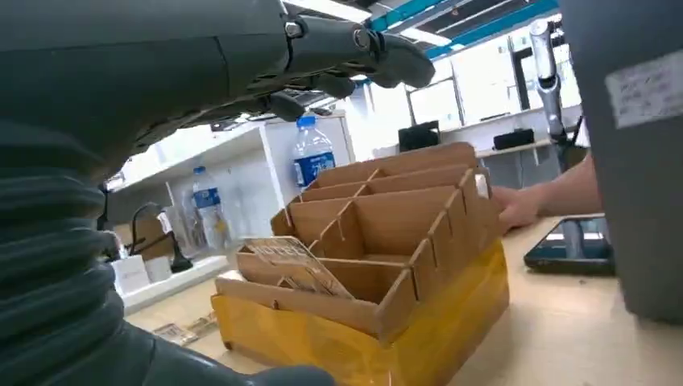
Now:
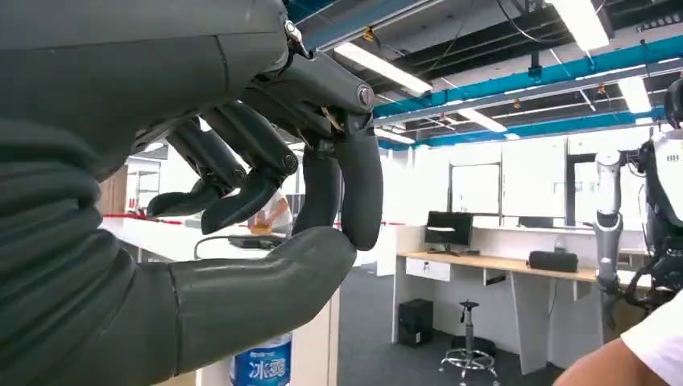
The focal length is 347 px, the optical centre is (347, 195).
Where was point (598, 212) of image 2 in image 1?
[539, 78]
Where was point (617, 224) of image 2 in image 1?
[555, 84]
